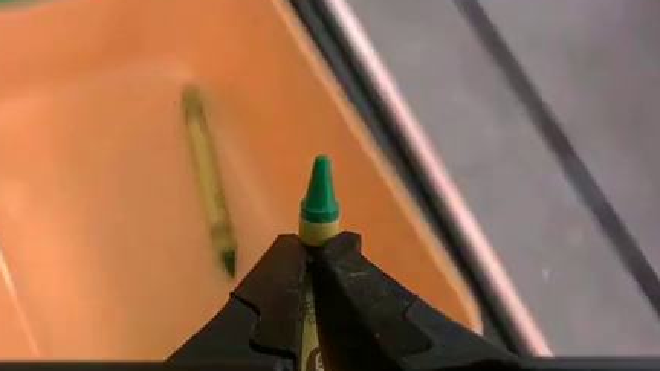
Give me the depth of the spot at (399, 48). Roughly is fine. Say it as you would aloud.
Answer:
one thousand four hundred sixty-five millimetres
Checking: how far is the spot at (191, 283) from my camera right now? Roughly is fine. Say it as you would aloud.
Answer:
two hundred eight millimetres
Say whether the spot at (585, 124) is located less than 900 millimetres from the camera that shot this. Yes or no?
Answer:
no
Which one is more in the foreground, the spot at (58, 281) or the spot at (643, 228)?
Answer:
the spot at (58, 281)
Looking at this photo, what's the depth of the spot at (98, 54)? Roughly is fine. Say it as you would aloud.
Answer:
two hundred fifteen millimetres
